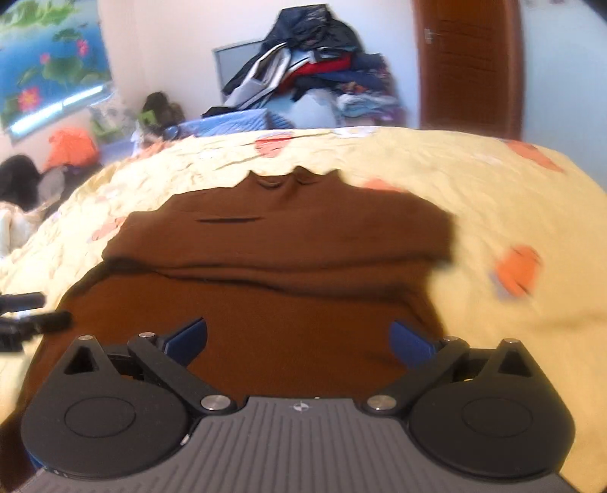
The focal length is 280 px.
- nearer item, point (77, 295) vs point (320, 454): Point (320, 454).
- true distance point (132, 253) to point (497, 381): 37.3 centimetres.
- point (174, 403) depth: 5.3 centimetres.
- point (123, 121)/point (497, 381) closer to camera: Point (497, 381).
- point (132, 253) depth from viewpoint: 31.5 centimetres.
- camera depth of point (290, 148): 57.0 centimetres.
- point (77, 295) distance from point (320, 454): 37.8 centimetres.
